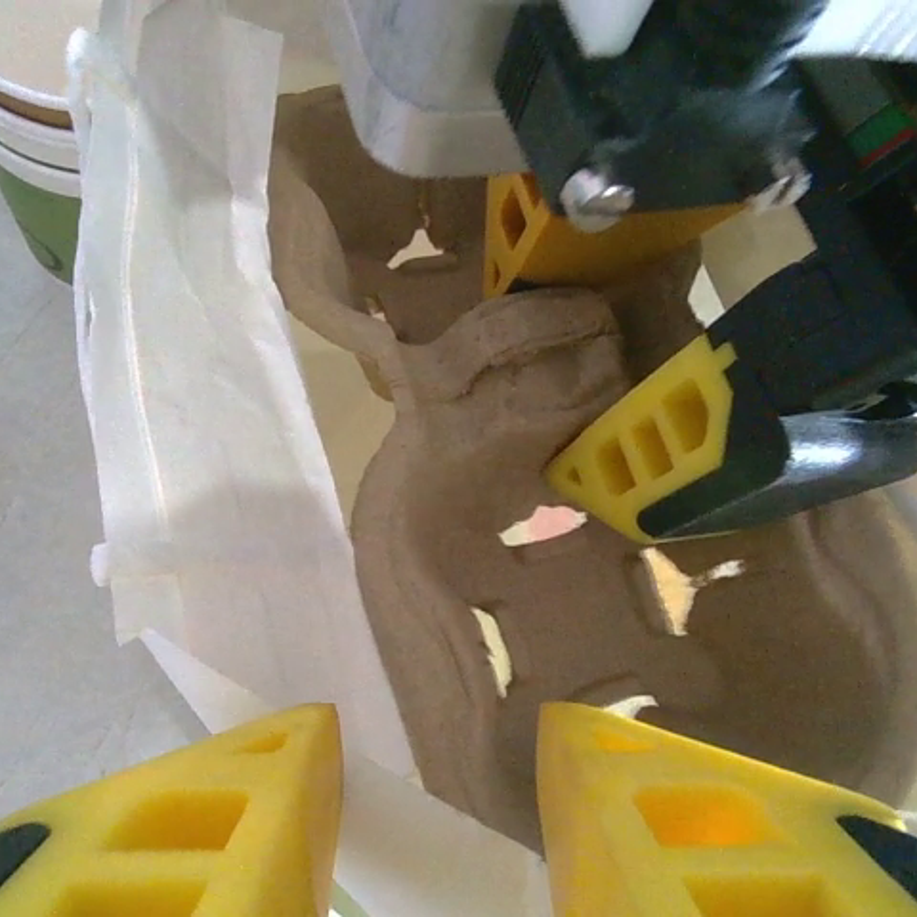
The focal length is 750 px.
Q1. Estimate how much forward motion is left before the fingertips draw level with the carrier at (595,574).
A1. 3.1 in more.

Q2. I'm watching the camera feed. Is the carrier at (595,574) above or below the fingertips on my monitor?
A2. In the picture, the carrier at (595,574) is above the fingertips.

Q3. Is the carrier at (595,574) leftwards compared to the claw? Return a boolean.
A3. False

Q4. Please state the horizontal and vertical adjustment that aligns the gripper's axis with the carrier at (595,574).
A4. Move the gripper 1.5 in to the right and 1.2 in down.

